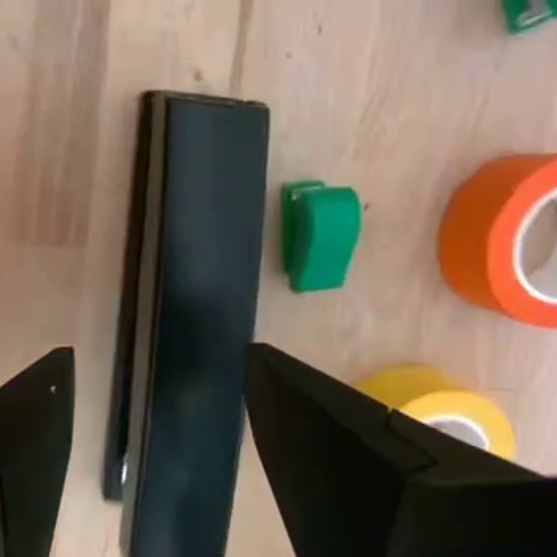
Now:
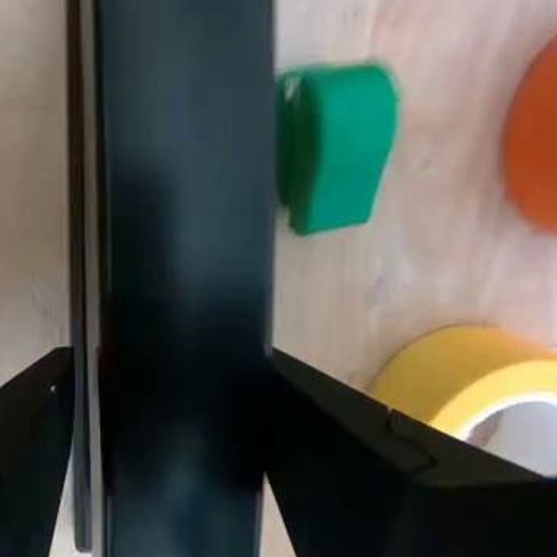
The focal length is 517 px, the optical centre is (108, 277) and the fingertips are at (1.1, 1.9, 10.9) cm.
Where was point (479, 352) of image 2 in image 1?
[418, 381]
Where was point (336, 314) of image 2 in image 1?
[319, 348]
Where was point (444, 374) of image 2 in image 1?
[393, 393]
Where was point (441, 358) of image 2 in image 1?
[391, 383]
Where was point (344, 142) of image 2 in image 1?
[326, 236]
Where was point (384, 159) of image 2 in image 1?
[353, 245]
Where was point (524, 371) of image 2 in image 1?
[447, 396]
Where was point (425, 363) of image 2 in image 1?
[380, 385]
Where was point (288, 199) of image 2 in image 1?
[288, 268]
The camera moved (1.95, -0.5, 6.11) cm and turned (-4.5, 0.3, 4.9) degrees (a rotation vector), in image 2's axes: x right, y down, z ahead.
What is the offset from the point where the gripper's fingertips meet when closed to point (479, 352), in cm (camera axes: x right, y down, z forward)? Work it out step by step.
In image 1: (418, 381)
Lens distortion: small
Without the rotation = (418, 381) rotated by (4.5, -0.3, -4.9) degrees = (417, 313)
Parallax in x = 417 - 479 = -62 px
Pixels from centre = 417 - 108 = 309 px
Depth = (focal length * move right - pixels from centre * move ahead) / parallax = (517 * 1.95 - 309 * 6.11) / (-62) = (1008.15 - 1887.99) / (-62) = -879.84 / (-62) = 14.2 cm
Right of the camera = (x - centre x) * depth / focal length = (479 - 108) * 14.2 / 517 = 10.2 cm
Down from the camera = (y - centre y) * depth / focal length = (352 - 277) * 14.2 / 517 = 2.1 cm
Offset = (right, down, depth) - fingertips = (10.2, 2.1, 14.2) - (1.1, 1.9, 10.9) = (9.1, 0.2, 3.3) cm
Between the fingers? no
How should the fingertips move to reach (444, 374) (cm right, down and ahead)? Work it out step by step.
In image 1: (393, 393)
Lens distortion: small
Without the rotation = (393, 393) rotated by (4.5, -0.3, -4.9) degrees = (393, 327)
Parallax in x = 393 - 444 = -51 px
Pixels from centre = 393 - 108 = 285 px
Depth = (focal length * move right - pixels from centre * move ahead) / parallax = (517 * 1.95 - 285 * 6.11) / (-51) = (1008.15 - 1741.35) / (-51) = -733.2 / (-51) = 14.4 cm
Right of the camera = (x - centre x) * depth / focal length = (444 - 108) * 14.4 / 517 = 9.4 cm
Down from the camera = (y - centre y) * depth / focal length = (374 - 277) * 14.4 / 517 = 2.7 cm
Offset = (right, down, depth) - fingertips = (9.4, 2.7, 14.4) - (1.1, 1.9, 10.9) = (8.3, 0.8, 3.5) cm
Between the fingers? no
